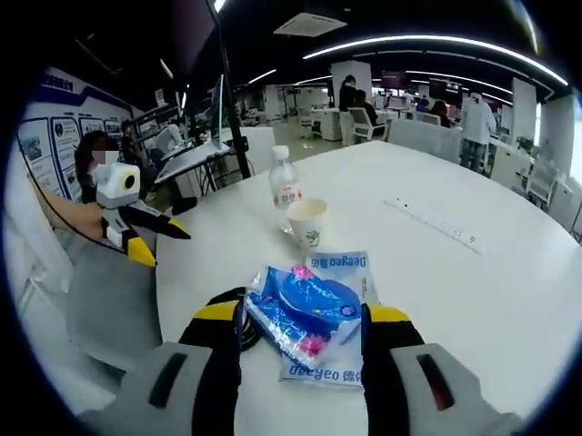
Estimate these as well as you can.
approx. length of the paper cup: 0.093 metres.
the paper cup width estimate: 0.056 metres.
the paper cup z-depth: 0.324 metres.
